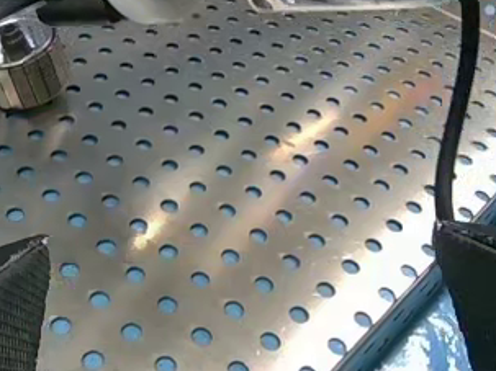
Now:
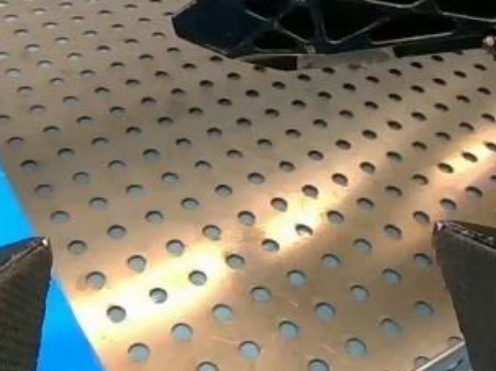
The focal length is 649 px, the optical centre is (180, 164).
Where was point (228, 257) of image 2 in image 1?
hidden
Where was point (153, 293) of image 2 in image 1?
out of view
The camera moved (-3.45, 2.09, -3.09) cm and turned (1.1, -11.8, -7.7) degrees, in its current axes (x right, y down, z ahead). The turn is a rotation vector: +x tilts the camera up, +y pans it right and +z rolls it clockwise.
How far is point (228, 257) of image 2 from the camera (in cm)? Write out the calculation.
In image 1: hidden, so can't triangulate
Depth ~ 22.4 cm
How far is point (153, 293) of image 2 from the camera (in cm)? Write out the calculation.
In image 1: out of view, so can't triangulate
Depth ~ 21.0 cm
